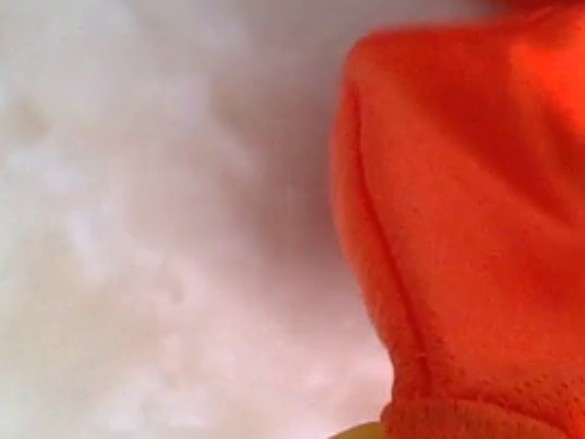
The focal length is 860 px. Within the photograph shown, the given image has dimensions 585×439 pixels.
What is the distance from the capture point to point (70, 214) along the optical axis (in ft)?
0.737

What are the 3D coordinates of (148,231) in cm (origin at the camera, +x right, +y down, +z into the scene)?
(-3.7, 0.3, 23.1)

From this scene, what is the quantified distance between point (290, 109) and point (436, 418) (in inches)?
6.63

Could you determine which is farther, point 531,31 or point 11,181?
point 531,31

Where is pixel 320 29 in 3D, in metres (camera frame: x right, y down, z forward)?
(0.008, -0.055, 0.244)

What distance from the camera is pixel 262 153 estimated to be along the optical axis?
0.240 meters

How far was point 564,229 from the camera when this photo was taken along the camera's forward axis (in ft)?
0.805

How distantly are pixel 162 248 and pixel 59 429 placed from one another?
5.1cm

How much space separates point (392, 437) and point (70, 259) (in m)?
0.158

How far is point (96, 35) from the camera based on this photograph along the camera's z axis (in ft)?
0.738

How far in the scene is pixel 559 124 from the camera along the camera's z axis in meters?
0.247

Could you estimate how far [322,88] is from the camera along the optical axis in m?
0.244

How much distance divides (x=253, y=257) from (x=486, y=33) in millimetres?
92

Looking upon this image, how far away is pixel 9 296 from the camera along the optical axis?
221 millimetres

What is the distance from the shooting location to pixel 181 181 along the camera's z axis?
23.3 centimetres

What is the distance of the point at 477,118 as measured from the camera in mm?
231

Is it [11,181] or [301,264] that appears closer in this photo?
[11,181]

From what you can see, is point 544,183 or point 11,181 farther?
point 544,183

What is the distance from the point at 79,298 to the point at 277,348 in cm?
5.4

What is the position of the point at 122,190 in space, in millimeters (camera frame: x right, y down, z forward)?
(-43, -8, 229)
